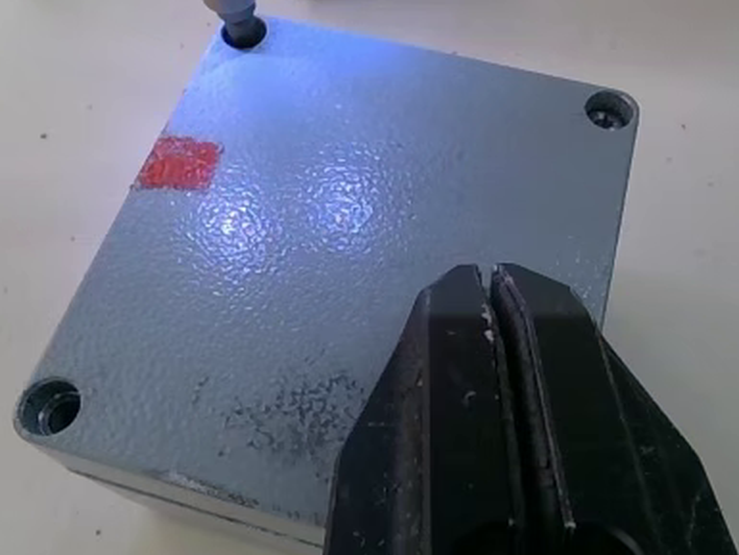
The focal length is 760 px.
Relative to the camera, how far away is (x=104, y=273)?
4.42 inches

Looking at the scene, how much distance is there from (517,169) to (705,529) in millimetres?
66

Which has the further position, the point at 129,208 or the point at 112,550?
the point at 112,550

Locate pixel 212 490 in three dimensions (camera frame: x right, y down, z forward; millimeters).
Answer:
(-20, 27, 101)

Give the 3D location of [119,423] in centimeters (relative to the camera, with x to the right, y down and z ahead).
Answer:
(-3.2, 1.9, 10.2)

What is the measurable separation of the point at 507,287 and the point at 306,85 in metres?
0.057

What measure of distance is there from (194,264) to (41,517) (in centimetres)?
7.4

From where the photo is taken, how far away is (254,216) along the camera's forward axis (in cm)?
11.4

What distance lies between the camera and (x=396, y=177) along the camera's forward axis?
11.5 centimetres

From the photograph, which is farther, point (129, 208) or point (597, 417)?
point (129, 208)

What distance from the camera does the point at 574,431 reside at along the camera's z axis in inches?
2.54

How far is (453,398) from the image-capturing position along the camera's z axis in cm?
6.9

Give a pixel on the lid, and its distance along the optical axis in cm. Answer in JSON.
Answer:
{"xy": [359, 254], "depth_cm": 10.9}

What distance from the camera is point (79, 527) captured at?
0.151 metres

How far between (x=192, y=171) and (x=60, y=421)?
42 mm

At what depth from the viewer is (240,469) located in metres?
0.100

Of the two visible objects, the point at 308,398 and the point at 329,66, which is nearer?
the point at 308,398

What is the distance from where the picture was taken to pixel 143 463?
0.101 meters
